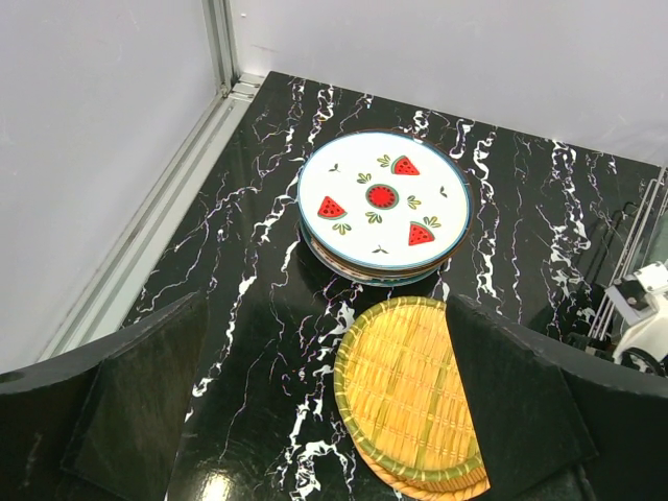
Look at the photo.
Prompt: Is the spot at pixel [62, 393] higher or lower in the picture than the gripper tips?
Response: lower

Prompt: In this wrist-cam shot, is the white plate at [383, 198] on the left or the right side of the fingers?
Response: right

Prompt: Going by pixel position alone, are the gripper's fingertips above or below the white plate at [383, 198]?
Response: below

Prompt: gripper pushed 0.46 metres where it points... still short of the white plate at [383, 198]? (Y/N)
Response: N

